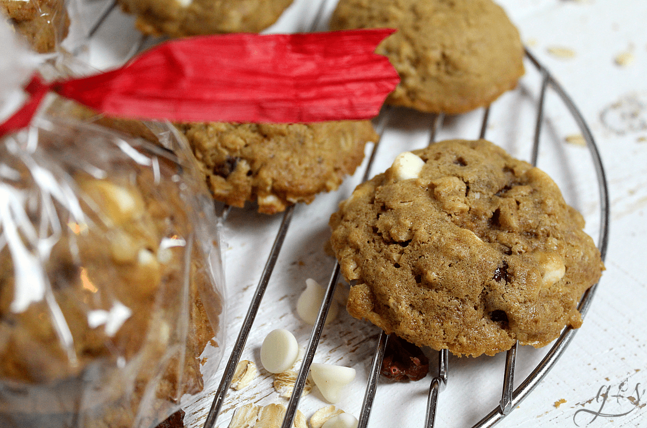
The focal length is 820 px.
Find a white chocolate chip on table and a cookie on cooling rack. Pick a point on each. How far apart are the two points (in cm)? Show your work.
White chocolate chip on table: at (331, 379), depth ≈ 20.8 cm
Cookie on cooling rack: at (463, 250), depth ≈ 20.2 cm
Difference across the image ≈ 4.7 cm
Depth difference = 20.8 - 20.2 = 0.6 cm
Straight-line distance = sqrt(difference across the image^2 + depth difference^2) = sqrt(4.7^2 + 0.6^2) = 4.7 cm
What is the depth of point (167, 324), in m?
0.18
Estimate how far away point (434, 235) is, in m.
0.20
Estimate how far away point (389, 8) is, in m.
0.27
